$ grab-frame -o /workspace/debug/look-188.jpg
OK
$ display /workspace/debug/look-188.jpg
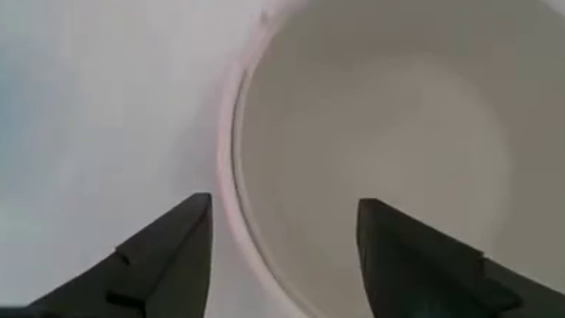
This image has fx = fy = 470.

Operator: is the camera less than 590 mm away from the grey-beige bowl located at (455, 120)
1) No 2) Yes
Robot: 2
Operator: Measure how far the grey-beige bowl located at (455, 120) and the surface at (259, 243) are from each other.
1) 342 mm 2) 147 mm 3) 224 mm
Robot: 2
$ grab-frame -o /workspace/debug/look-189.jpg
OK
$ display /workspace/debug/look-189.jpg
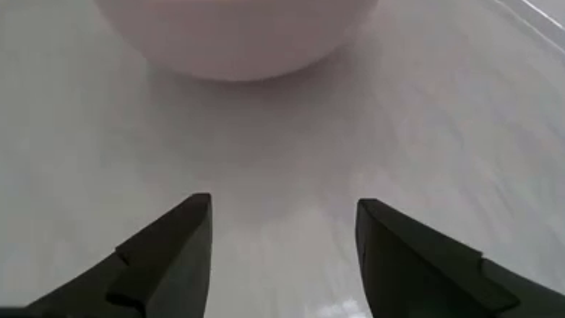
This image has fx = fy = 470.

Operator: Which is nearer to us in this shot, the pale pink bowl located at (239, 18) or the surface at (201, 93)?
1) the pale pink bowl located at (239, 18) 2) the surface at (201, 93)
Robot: 1
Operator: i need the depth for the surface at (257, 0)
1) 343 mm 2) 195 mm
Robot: 2
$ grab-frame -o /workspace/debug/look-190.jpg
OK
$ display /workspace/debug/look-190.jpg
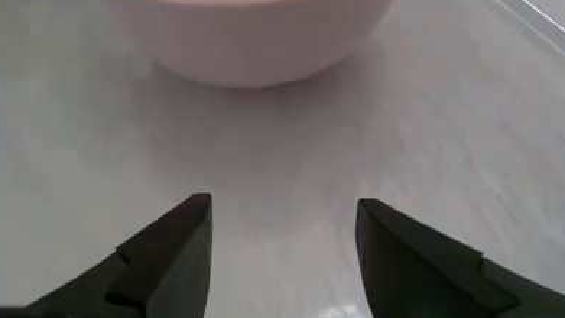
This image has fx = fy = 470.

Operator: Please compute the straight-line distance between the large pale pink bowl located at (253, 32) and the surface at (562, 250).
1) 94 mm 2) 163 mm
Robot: 2
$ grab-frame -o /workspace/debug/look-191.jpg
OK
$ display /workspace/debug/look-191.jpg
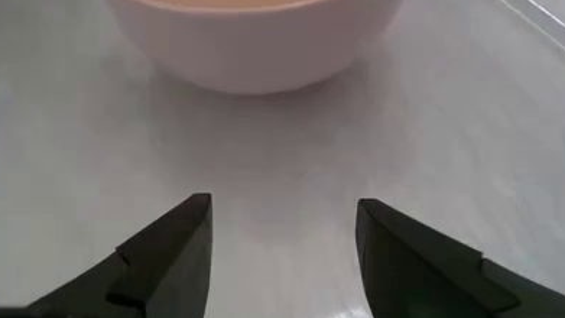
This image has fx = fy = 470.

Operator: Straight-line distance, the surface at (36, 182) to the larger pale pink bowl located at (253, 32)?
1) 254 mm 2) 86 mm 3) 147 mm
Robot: 3
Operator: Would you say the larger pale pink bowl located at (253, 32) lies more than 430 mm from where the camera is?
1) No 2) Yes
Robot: 1
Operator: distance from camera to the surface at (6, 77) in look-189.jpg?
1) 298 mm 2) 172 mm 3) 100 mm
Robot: 1
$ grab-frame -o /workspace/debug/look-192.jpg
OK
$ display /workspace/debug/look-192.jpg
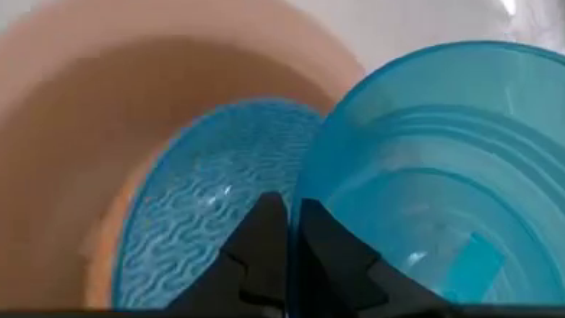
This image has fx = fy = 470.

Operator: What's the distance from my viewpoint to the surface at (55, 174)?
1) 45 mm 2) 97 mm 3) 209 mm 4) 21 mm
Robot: 3
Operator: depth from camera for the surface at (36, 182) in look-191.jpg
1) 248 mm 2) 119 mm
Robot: 1
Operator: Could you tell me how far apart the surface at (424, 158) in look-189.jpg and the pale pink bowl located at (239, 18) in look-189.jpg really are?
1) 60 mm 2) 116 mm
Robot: 2
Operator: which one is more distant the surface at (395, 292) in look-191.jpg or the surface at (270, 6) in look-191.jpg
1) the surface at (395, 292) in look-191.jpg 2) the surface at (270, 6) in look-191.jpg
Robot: 2
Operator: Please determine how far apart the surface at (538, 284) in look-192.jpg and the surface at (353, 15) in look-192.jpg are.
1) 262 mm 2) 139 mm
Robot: 1
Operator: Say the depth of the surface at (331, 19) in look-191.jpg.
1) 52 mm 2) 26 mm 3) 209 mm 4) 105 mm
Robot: 3
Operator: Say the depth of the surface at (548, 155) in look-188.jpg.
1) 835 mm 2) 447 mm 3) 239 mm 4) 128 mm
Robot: 3
